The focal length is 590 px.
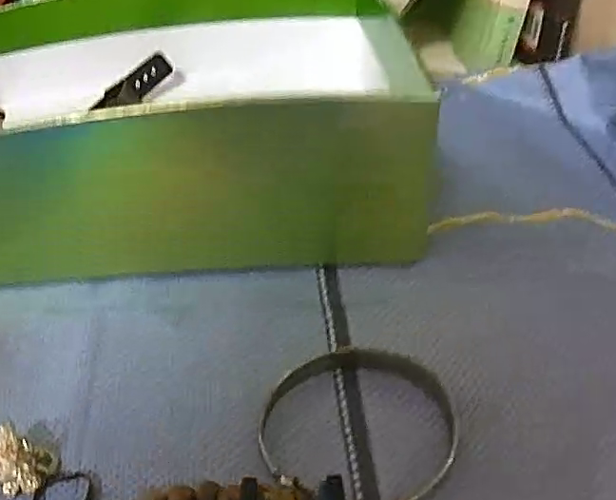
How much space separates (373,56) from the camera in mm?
310

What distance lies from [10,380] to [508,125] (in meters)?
0.291

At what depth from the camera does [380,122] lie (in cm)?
19.0

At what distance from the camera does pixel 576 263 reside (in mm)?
233

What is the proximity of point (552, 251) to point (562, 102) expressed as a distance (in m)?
0.155

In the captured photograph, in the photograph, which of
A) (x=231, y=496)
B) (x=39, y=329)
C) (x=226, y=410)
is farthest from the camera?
(x=39, y=329)

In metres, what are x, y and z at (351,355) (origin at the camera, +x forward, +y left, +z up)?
(0.196, -0.015, -0.036)

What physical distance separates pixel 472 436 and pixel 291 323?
0.251 feet

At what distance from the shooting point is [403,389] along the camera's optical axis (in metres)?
0.187

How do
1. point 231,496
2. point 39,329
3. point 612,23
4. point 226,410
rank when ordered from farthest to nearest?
point 612,23 > point 39,329 > point 226,410 > point 231,496

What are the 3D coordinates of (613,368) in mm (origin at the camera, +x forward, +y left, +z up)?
(188, -111, -39)

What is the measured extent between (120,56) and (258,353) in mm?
257

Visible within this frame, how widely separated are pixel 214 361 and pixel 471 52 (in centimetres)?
30.9

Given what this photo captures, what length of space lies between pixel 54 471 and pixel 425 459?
0.384ft

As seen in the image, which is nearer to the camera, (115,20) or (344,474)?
(344,474)

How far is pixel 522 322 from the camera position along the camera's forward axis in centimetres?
20.7

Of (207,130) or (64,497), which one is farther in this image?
(207,130)

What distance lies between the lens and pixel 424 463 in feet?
0.543

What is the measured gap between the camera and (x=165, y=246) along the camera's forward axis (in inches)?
8.63

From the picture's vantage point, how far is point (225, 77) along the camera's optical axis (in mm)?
376

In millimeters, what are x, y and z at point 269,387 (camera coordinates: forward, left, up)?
(189, 13, -45)

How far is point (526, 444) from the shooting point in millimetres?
167

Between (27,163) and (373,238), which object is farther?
(373,238)
